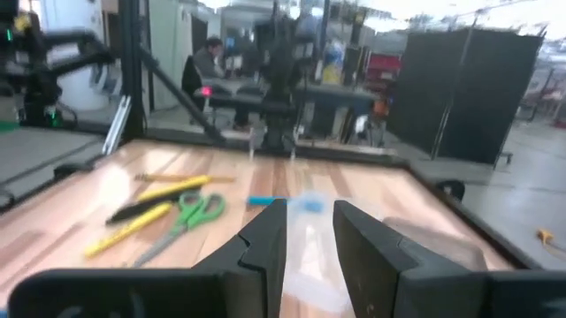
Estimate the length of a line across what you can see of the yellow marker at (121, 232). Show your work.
Actual size ≈ 13.4 cm
Edge pixels: (85, 255), (171, 203)
Apparent size = √((171 − 85)² + (255 − 203)²) = 100 px
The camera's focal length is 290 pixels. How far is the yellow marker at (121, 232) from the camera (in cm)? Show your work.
Distance = focal length × actual size / apparent size = 290 × 13.4 / 100 = 38.9 cm
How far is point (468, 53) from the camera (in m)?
3.489
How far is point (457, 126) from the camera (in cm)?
380.6
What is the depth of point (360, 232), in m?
0.078
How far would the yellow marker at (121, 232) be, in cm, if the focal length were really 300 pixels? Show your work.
Distance = focal length × actual size / apparent size = 300 × 13.4 / 100 = 40.2 cm
